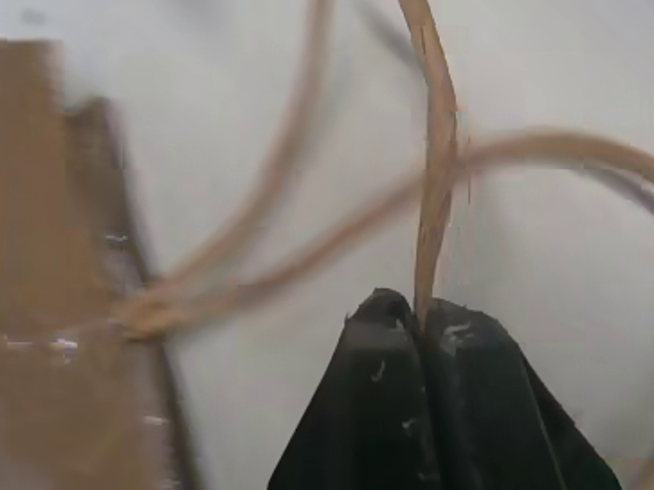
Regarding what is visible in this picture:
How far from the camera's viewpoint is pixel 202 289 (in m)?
0.119

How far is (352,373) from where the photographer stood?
0.074 metres

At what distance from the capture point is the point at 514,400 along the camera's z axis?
68 mm

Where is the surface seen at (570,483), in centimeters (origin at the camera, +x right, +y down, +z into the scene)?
(2.2, 2.2, 6.3)

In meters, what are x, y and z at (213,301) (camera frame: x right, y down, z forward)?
(-0.018, 0.009, 0.117)

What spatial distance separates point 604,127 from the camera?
0.347 ft

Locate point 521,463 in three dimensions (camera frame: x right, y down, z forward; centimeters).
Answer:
(1.8, 2.0, 6.3)

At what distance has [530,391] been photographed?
69mm

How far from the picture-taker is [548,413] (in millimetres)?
69

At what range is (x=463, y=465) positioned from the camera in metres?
0.064

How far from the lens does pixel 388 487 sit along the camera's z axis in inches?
2.43

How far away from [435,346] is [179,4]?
0.346 feet

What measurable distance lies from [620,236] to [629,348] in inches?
0.64

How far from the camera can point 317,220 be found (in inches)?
4.51
